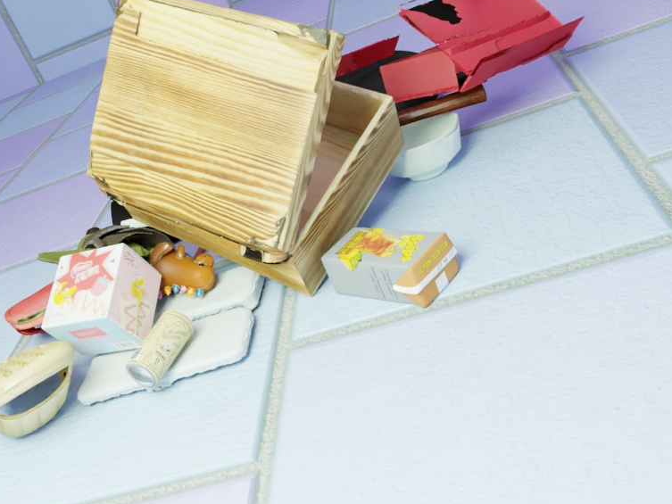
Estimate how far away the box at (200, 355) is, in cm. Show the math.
Endpoints: (77, 395), (259, 302)
True size ~ 23.3 cm
Size in pixels = sqrt((259 - 77)**2 + (395 - 302)**2) = 204 px
Focal length ~ 820 px
Depth = focal length * true size / size in pixels = 820 * 23.3 / 204 = 93.7 cm
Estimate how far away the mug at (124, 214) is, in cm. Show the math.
Endpoints: (110, 200), (178, 241)
True size ~ 11.5 cm
Size in pixels = sqrt((178 - 110)**2 + (241 - 200)**2) = 79 px
Depth = focal length * true size / size in pixels = 820 * 11.5 / 79 = 119.4 cm
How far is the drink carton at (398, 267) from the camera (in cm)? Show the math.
Endpoints: (321, 259), (459, 268)
True size ~ 14.4 cm
Size in pixels = sqrt((459 - 321)**2 + (268 - 259)**2) = 138 px
Depth = focal length * true size / size in pixels = 820 * 14.4 / 138 = 85.6 cm
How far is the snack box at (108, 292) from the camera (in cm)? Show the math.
Endpoints: (48, 301), (158, 301)
True size ~ 12.3 cm
Size in pixels = 158 - 48 = 110 px
Depth = focal length * true size / size in pixels = 820 * 12.3 / 110 = 91.7 cm
